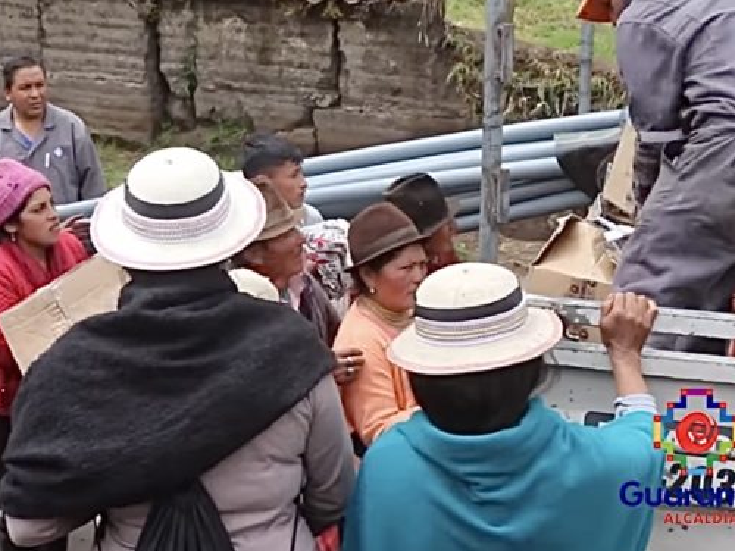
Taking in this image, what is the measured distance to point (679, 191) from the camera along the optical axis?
3413 mm

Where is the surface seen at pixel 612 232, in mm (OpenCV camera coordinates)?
(775, -135, 3919)

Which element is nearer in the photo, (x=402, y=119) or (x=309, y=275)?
(x=309, y=275)

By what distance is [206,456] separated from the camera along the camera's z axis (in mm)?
2162

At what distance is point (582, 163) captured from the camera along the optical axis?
5803mm

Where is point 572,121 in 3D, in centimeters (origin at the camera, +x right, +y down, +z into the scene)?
(113, -85, 680)

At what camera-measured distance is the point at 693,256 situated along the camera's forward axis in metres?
3.38

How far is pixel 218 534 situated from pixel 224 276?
0.47 meters

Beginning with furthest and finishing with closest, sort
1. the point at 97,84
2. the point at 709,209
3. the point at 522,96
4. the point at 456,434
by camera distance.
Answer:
1. the point at 97,84
2. the point at 522,96
3. the point at 709,209
4. the point at 456,434

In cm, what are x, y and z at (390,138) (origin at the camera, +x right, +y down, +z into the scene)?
(16, -98, 879)

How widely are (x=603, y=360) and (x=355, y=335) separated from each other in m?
0.68

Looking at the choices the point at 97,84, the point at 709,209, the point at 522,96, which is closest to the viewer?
the point at 709,209

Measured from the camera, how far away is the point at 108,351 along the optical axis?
2.16 m

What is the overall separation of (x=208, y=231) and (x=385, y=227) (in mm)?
1132

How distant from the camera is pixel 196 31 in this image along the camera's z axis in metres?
9.30

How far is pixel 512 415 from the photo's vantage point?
2.14 meters

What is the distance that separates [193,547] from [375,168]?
4.73 m

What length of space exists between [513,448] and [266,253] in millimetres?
1495

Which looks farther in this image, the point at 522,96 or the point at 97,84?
the point at 97,84

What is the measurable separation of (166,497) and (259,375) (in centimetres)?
28

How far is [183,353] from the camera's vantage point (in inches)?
84.9

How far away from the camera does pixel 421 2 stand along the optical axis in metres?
8.40
